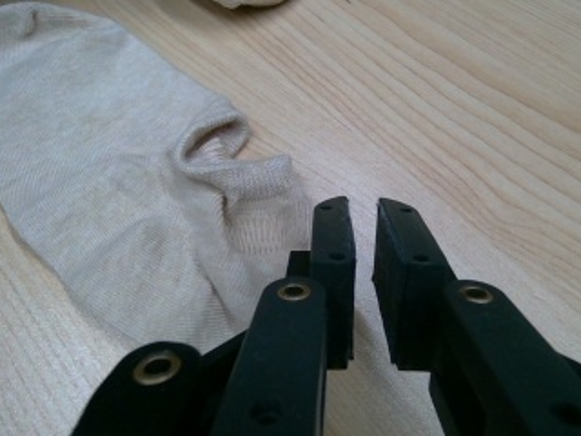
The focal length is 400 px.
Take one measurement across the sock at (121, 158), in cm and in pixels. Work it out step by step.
Real size: about 8.4 cm
Endpoints: (35, 249), (193, 84)
Size in the image = sqrt((193 - 35)^2 + (249 - 84)^2) = 228 px
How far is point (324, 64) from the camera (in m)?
0.17
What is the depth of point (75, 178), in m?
0.14
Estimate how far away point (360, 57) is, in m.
0.18
